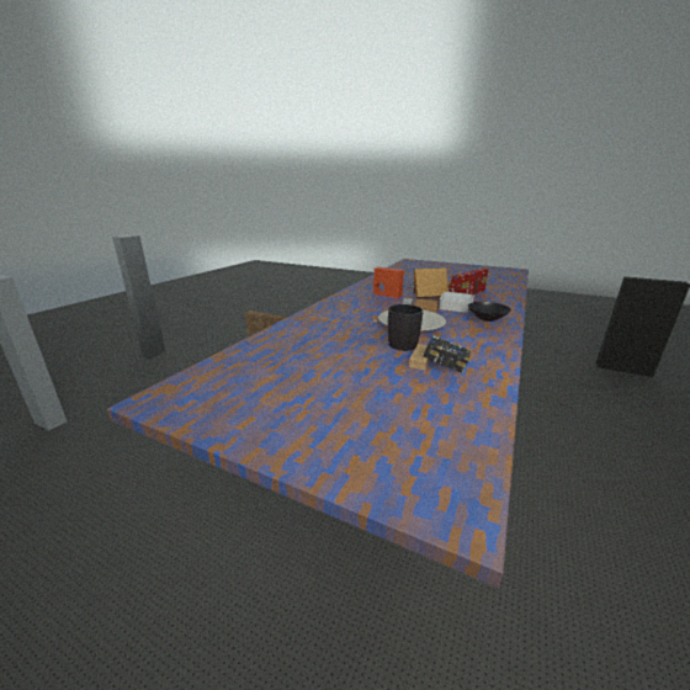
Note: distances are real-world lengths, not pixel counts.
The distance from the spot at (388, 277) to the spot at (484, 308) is 391 mm.
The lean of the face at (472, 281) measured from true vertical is 0 degrees.
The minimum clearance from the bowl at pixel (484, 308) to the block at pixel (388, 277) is 296 mm.
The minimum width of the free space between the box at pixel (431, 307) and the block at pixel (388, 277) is 87 mm.
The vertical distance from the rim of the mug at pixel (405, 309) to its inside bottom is 103 mm.
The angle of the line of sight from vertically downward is 66 degrees.
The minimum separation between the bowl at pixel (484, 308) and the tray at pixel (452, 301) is 16 mm.
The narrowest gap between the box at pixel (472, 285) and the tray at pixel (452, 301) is 15 mm.
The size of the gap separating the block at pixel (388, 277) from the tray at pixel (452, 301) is 165 mm.
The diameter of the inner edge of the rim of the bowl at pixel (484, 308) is 133 mm.
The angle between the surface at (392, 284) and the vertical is 1 degree.
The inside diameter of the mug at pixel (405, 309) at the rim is 87 mm.
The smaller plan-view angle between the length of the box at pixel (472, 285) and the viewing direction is 49 degrees.
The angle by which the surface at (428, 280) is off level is 62 degrees.
